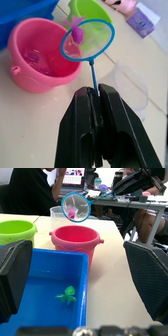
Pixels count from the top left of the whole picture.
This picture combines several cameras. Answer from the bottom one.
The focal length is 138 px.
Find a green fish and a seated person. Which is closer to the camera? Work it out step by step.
Green fish: pixel (67, 294), depth ≈ 23.5 cm
Seated person: pixel (34, 192), depth ≈ 90.2 cm
Comparison: 23.5 < 90.2
Closer: green fish
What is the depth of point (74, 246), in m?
0.28
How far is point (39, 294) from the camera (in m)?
0.25
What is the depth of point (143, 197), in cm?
110.8
